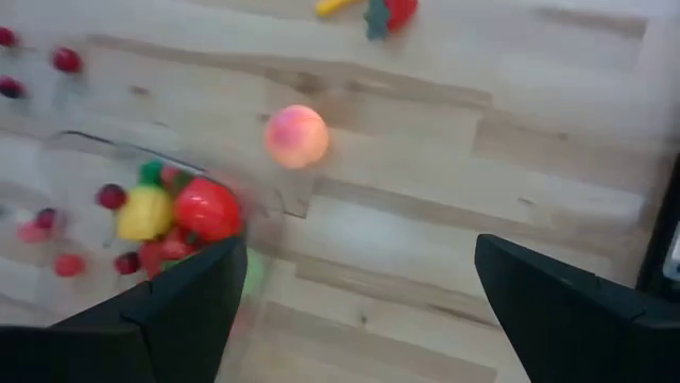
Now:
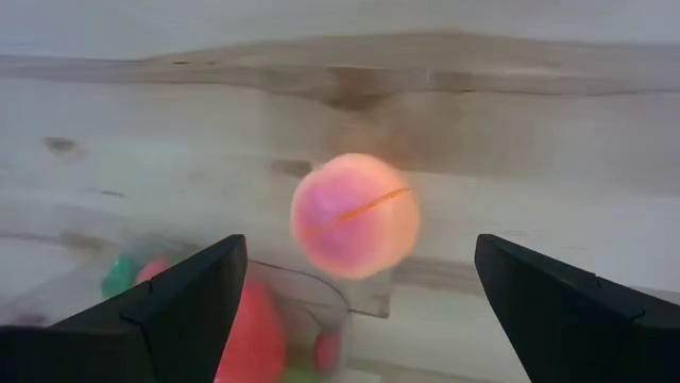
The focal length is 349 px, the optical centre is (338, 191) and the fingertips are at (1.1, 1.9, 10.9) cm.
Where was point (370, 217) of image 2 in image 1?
[303, 125]
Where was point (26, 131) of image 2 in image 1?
[121, 80]
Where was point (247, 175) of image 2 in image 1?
[243, 120]
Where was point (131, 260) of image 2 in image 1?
[159, 163]
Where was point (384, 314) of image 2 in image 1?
[304, 216]
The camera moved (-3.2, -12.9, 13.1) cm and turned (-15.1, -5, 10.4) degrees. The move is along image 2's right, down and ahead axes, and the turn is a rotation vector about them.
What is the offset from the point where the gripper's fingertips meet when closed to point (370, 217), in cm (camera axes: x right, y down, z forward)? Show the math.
Same point in image 1: (303, 125)
Lens distortion: small
Without the rotation = (303, 125) rotated by (15.1, 5, -10.4) degrees = (311, 29)
Shift in y = 29 - 217 = -188 px
Pixels from centre = 29 - 191 = -162 px
Depth = (focal length * move down - pixels from centre * move ahead) / shift = (349 * (-12.9) - (-162) * 13.1) / (-188) = (-4502.1 - (-2122.2)) / (-188) = -2379.9 / (-188) = 12.7 cm
Right of the camera = (x - centre x) * depth / focal length = (370 - 338) * 12.7 / 349 = 1.2 cm
Down from the camera = (y - centre y) * depth / focal length = (217 - 191) * 12.7 / 349 = 0.9 cm
From the fingertips = (right, down, depth) - fingertips = (1.2, 0.9, 12.7) - (1.1, 1.9, 10.9) = (0.1, -1.0, 1.8) cm
Would the fingertips close on that exact spot? no
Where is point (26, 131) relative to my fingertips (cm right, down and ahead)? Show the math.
Same point in image 1: (121, 80)
Lens distortion: small
Without the rotation = (121, 80) rotated by (15.1, 5, -10.4) degrees = (115, 20)
Shift in y = 20 - 131 = -111 px
Pixels from centre = 20 - 191 = -171 px
Depth = (focal length * move down - pixels from centre * move ahead) / shift = (349 * (-12.9) - (-171) * 13.1) / (-111) = (-4502.1 - (-2240.1)) / (-111) = -2262 / (-111) = 20.4 cm
Right of the camera ~ -18.5 cm
Down from the camera ~ -3.5 cm
From the fingertips = (right, down, depth) - fingertips = (-18.5, -3.5, 20.4) - (1.1, 1.9, 10.9) = (-19.6, -5.4, 9.5) cm
Would the fingertips close on that exact spot? no
